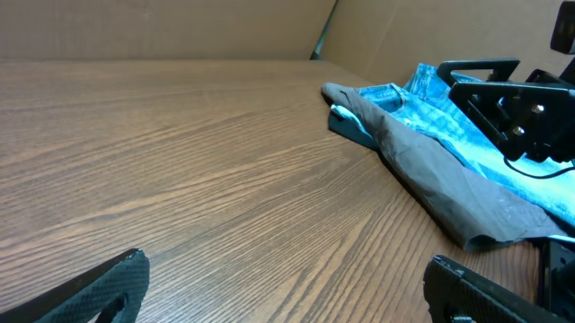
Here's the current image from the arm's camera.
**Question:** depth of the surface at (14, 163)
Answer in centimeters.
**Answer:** 29.0 cm.

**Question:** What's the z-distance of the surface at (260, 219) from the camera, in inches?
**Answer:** 12.9 in.

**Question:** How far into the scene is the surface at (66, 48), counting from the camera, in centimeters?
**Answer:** 49.1 cm.

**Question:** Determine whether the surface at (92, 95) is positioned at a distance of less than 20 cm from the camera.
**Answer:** No.

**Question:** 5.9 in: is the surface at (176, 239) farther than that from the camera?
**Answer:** Yes.

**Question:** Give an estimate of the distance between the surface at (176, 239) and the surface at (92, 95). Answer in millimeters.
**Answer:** 298 mm.

